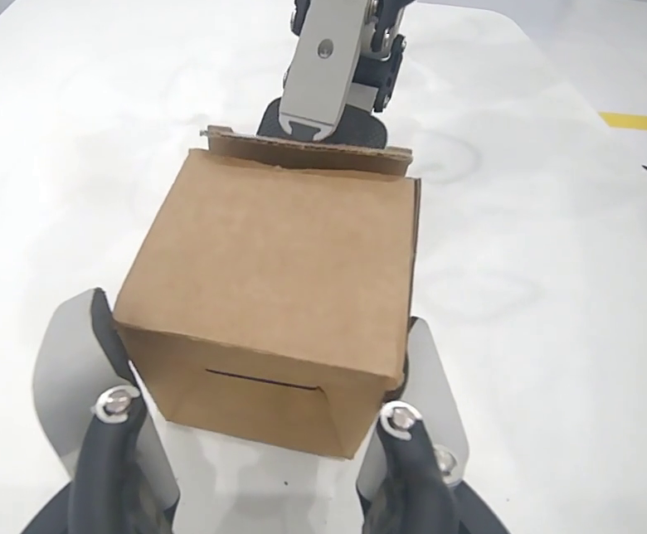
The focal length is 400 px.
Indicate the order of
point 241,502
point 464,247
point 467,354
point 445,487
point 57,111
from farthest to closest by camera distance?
point 57,111, point 464,247, point 467,354, point 241,502, point 445,487

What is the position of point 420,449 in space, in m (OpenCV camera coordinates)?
(0.021, 0.039, 0.083)

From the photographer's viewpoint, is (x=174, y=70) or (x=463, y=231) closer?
(x=463, y=231)

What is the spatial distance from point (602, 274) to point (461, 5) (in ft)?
8.21

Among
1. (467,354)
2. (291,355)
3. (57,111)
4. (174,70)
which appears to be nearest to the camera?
(291,355)

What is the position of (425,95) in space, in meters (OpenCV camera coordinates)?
(0.087, -0.148, 0.378)

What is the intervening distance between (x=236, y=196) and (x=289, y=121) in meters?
0.04

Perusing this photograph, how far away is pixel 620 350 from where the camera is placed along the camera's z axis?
0.716 feet

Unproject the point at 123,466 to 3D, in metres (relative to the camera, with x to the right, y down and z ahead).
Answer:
(-0.039, 0.038, 0.068)

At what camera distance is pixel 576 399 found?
195mm

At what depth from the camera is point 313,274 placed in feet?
0.37

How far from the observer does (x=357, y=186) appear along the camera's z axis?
13.7 centimetres

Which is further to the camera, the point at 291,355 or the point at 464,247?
the point at 464,247

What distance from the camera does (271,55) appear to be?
1.288 feet

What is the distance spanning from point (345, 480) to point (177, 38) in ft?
1.40

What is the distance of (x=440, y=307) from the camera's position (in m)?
0.22

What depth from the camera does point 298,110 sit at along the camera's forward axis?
148 mm

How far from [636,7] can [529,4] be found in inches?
28.41

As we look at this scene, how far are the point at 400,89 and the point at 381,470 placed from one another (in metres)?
0.36

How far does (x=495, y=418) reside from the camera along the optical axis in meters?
0.18

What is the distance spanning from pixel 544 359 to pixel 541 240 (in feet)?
0.30

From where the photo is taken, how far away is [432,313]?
0.22 metres
